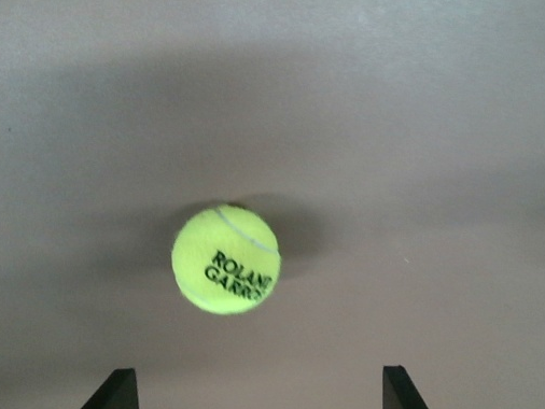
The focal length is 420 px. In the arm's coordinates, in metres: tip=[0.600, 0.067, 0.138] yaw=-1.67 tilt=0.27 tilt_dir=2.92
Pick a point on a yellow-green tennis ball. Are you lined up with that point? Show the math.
Yellow-green tennis ball: at (225, 259)
Spot straight below the gripper: (273, 260)
Gap right in the image ≈ -0.026 m
Gap up in the image ≈ 0.008 m
Image right, in the arm's axes = (cos(yaw), sin(yaw)) = (cos(-1.67), sin(-1.67)) = (-0.099, -0.995)
Image up, in the arm's axes = (-sin(yaw), cos(yaw)) = (0.995, -0.099)
Move = gap right × image right + gap up × image up = -0.026 × (-0.099, -0.995) + 0.008 × (0.995, -0.099) = (0.011, 0.025) m
Target = tip + move = (0.600, 0.067) + (0.011, 0.025) = (0.611, 0.092) m
Length of the move = √(0.011² + 0.025²) = 0.027 m
Lined up (within 0.02 m)? 0.027 ≥ 0.02, so no
